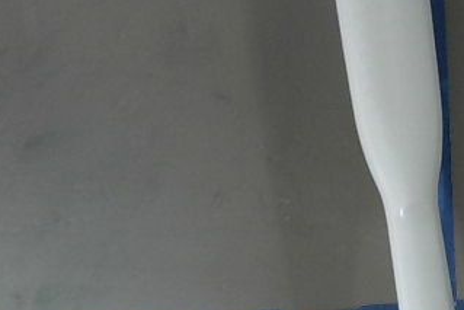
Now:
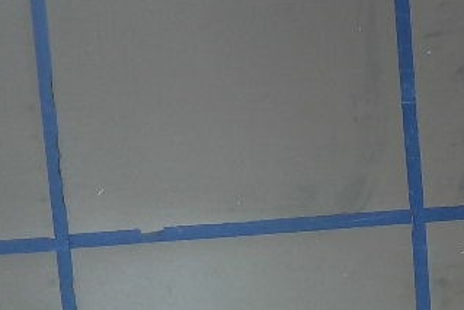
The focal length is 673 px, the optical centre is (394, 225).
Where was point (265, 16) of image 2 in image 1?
out of view
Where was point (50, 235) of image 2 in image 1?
out of view
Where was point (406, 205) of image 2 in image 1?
out of view
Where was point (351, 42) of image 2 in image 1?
out of view
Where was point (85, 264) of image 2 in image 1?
out of view
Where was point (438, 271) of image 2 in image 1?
out of view
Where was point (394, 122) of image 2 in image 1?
out of view
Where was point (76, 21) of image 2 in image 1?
out of view
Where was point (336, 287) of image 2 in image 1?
out of view
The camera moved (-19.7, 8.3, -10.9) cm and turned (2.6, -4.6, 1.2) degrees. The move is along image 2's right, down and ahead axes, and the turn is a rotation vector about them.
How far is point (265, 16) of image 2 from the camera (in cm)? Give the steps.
In image 1: out of view, so can't triangulate
Depth by eye ~ 44.9 cm
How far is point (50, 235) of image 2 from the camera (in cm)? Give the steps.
In image 1: out of view, so can't triangulate
Depth by eye ~ 46.2 cm
